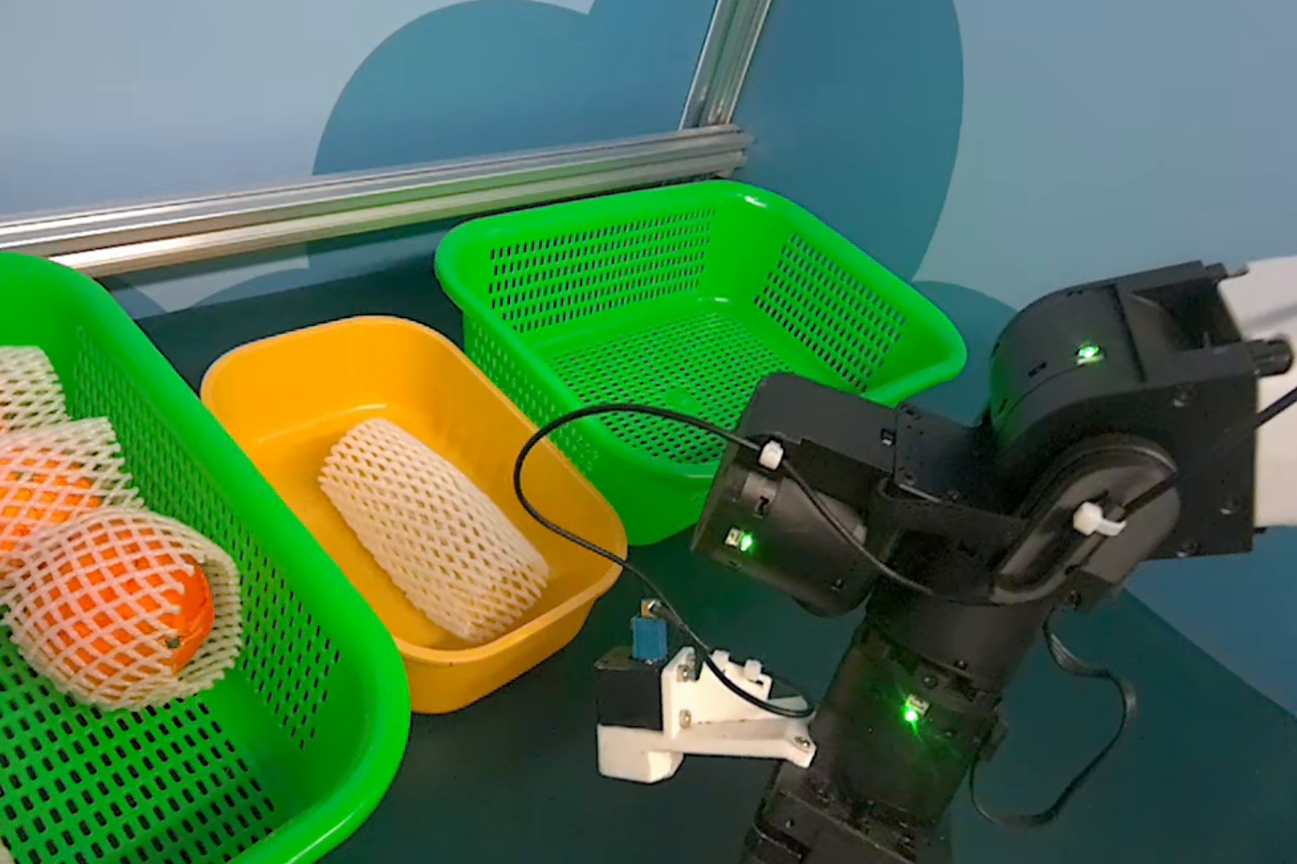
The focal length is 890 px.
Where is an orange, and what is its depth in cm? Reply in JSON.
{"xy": [114, 607], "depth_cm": 36.7}
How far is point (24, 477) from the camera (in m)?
0.400
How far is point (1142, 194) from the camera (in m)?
0.630
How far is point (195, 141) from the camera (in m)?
0.594
